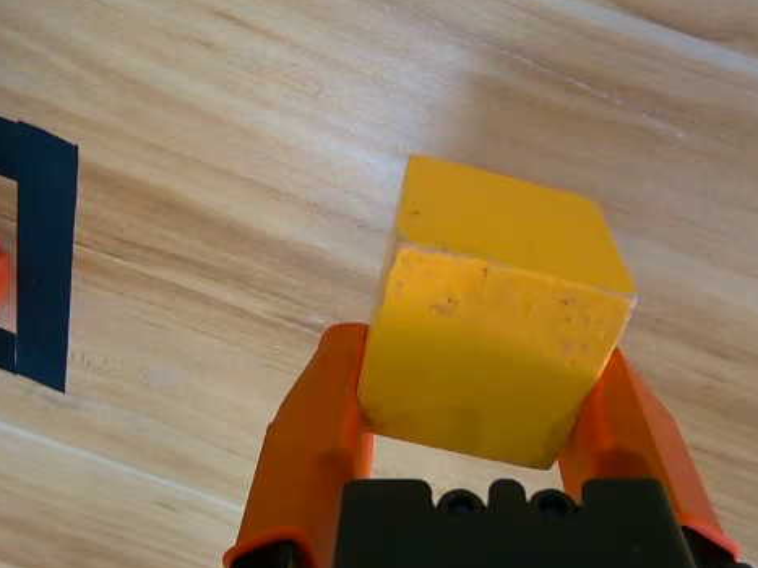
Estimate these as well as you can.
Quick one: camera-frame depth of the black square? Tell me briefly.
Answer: Maybe 21.6 cm.
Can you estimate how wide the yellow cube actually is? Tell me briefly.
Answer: The yellow cube: about 4.2 cm.
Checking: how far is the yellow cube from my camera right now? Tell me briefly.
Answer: The camera is 10.7 cm from the yellow cube.
